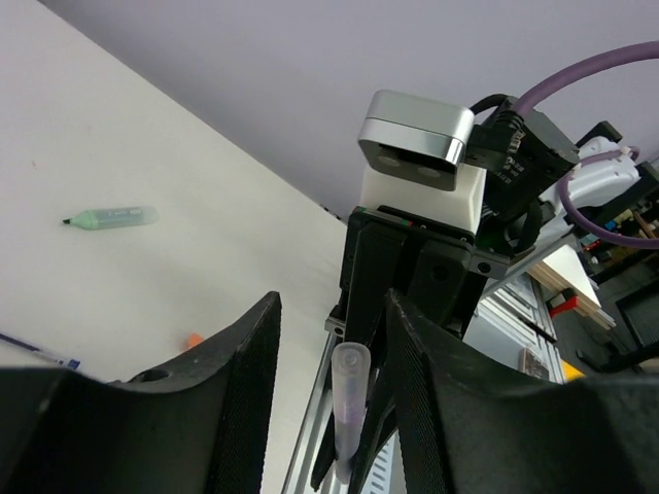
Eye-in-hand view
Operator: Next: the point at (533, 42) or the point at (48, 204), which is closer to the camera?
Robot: The point at (48, 204), it seems.
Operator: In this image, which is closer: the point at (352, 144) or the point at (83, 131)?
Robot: It looks like the point at (83, 131) is nearer.
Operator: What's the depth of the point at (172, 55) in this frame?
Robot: 71.5 centimeters.
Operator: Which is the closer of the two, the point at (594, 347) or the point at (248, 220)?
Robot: The point at (248, 220) is closer.
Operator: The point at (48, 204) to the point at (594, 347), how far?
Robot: It's about 383.1 centimeters.
